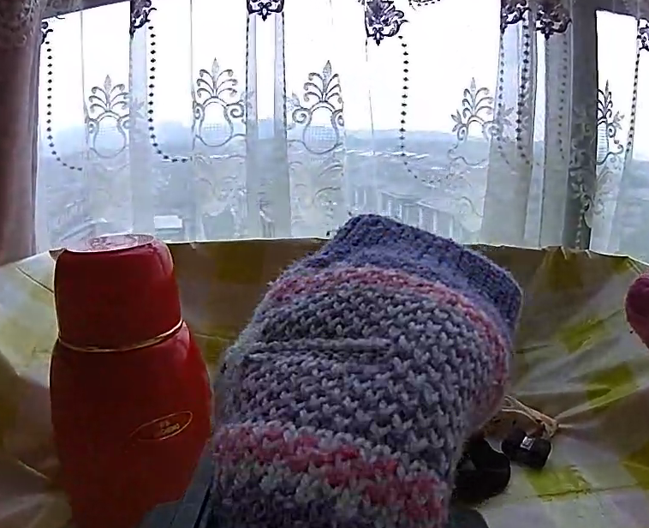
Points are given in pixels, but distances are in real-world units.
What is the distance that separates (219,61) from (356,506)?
0.676 meters

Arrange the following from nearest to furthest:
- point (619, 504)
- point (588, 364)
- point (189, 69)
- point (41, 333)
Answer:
point (619, 504) < point (41, 333) < point (588, 364) < point (189, 69)

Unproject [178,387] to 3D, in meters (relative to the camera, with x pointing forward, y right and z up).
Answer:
(0.347, -0.101, -0.084)

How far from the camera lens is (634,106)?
0.672 m

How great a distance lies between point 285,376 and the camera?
3.85 inches

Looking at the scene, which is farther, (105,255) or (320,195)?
(320,195)

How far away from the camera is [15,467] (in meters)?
0.384

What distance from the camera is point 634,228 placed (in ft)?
2.402

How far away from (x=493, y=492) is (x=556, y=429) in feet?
0.453

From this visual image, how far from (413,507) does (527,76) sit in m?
0.679

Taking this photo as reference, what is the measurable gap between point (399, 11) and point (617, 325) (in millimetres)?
482

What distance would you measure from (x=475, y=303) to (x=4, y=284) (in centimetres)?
55.5

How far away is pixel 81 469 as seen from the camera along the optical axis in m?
0.328

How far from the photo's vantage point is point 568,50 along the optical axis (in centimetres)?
63.1

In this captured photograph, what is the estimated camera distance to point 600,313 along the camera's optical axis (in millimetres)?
608

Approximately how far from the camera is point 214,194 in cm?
70.3

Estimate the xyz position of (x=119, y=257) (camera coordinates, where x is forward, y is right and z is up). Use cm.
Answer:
(32.9, -13.5, 0.6)

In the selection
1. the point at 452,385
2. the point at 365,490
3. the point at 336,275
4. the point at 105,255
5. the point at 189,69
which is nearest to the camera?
the point at 365,490

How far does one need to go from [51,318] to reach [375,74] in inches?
19.93

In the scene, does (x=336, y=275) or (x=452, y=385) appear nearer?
(x=452, y=385)

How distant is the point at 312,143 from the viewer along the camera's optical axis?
2.335 feet

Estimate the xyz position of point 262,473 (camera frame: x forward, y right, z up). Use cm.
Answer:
(8.1, -1.0, -3.4)

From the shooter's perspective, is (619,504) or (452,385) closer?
(452,385)
